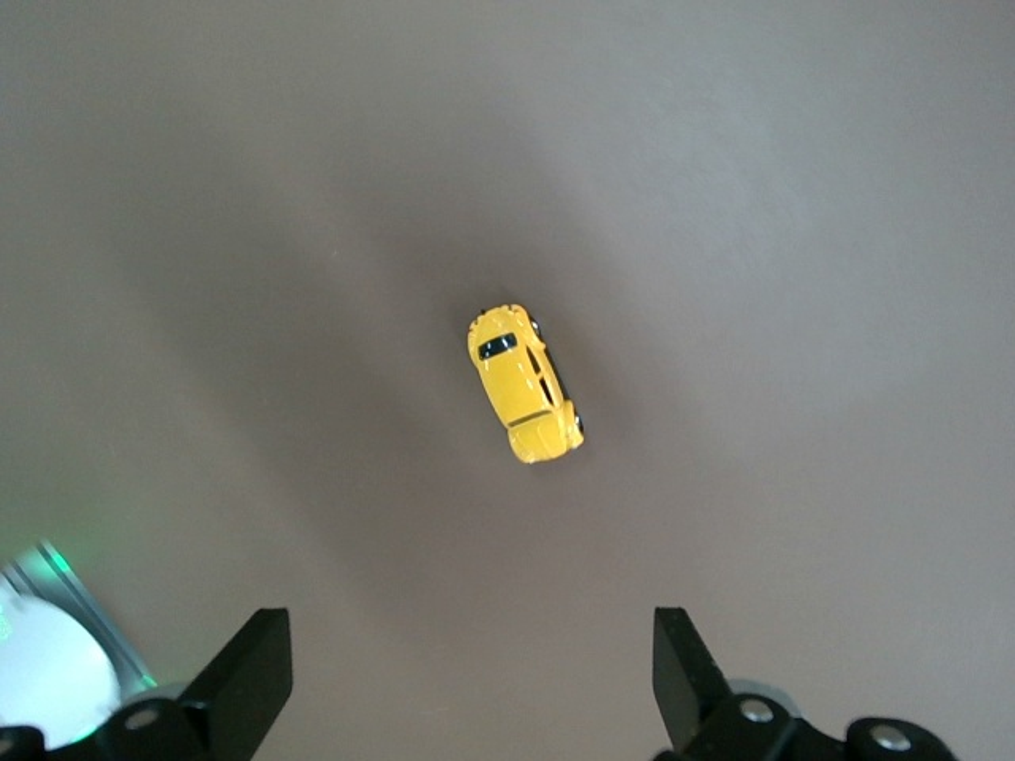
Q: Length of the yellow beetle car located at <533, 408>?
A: My estimate is 0.107 meters.
